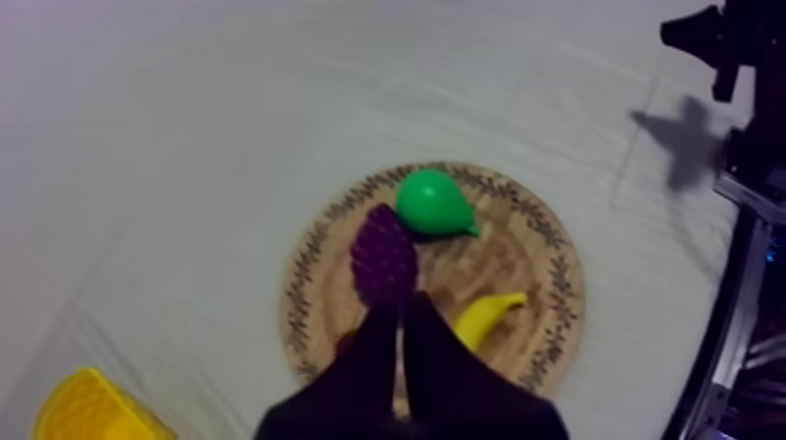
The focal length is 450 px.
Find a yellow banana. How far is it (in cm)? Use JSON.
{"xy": [484, 311], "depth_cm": 43.2}
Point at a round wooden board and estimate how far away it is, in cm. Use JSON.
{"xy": [519, 259], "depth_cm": 48.4}
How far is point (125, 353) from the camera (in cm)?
51.4
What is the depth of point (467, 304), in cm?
47.1
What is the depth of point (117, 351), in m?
0.518
